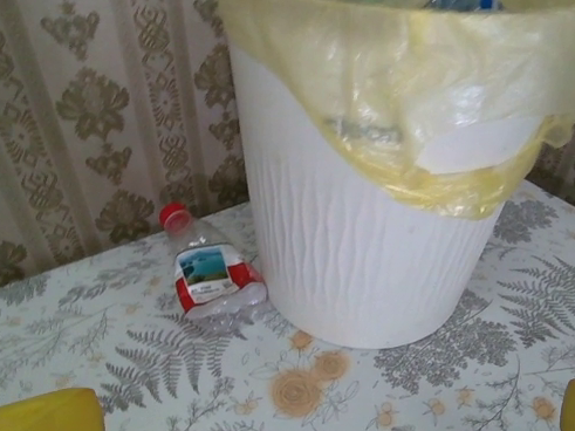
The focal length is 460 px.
In the photo, is the bin at <362, 251> right or left of the red-labelled bottle at <211, 281>?

right

Would advancing the gripper 8 in along its pointing direction carry the fingertips beyond the point level with the red-labelled bottle at <211, 281>?

no

Would advancing the gripper 15 in along its pointing direction carry the fingertips beyond the point level with the bin at <362, 251>?

yes

